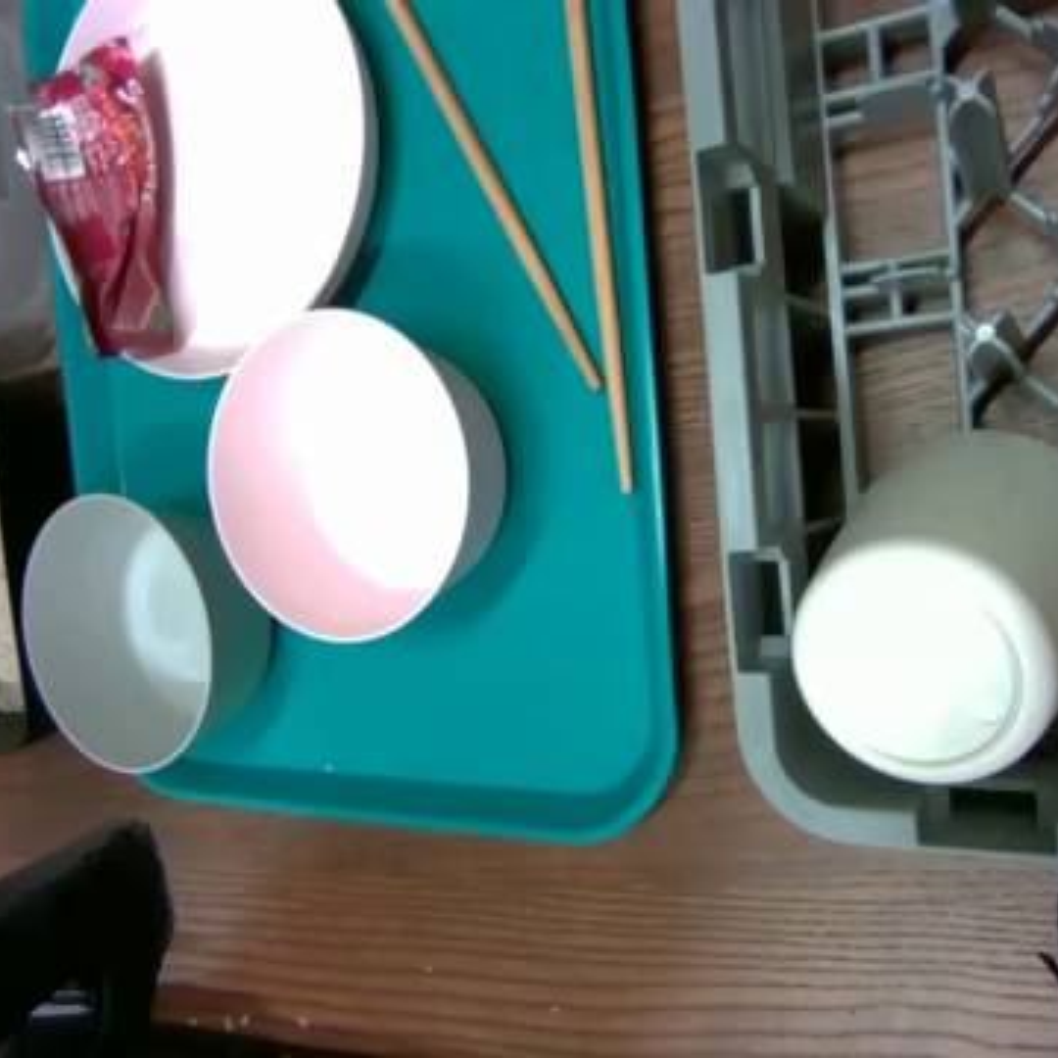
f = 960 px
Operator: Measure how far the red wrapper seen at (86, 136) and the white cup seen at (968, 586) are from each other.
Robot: approx 41.3 cm
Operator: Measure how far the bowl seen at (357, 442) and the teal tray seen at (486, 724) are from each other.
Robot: approx 12.5 cm
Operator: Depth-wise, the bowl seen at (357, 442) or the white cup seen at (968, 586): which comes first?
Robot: Closer: the white cup
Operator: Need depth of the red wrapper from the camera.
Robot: Approximately 41.1 cm.
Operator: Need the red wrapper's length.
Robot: It's about 12.5 cm long.
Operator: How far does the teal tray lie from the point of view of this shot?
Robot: The teal tray sits about 38.2 cm away.
